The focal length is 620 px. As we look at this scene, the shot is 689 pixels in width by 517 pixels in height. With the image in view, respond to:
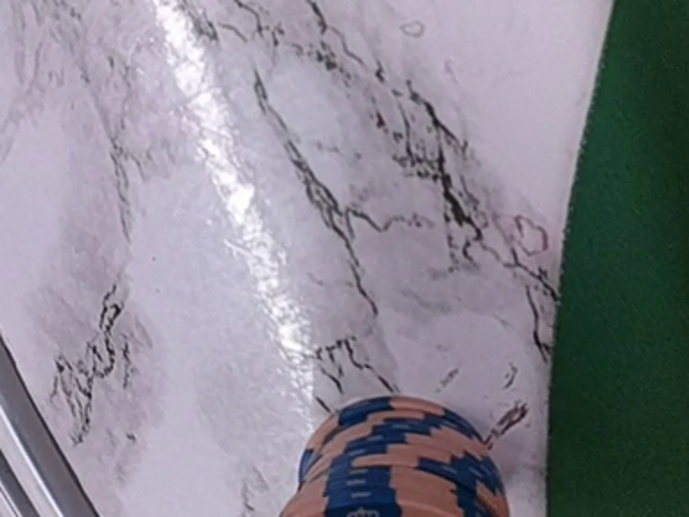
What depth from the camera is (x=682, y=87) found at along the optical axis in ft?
0.298

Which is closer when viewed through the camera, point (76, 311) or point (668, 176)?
point (668, 176)

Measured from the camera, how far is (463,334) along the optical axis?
11.0cm

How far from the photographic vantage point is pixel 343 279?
0.363 feet

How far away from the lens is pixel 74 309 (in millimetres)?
122

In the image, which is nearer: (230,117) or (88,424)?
(230,117)

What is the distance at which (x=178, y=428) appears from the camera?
12.5cm

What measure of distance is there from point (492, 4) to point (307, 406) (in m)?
0.081

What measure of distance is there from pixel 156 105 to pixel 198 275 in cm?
3.3

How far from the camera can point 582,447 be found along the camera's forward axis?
0.357ft

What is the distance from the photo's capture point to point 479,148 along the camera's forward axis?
101 millimetres

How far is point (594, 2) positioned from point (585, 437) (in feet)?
0.259

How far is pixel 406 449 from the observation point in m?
0.097

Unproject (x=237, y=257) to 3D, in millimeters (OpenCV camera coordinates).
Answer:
(-20, 0, 113)

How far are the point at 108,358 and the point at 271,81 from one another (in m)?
0.066

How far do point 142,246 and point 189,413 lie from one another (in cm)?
3.6

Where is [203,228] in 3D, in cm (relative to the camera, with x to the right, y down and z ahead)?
(-2.6, -0.5, 11.3)

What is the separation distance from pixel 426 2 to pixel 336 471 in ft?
0.256

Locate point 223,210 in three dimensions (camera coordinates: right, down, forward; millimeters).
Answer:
(-22, -9, 111)

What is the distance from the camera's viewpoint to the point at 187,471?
12.7cm
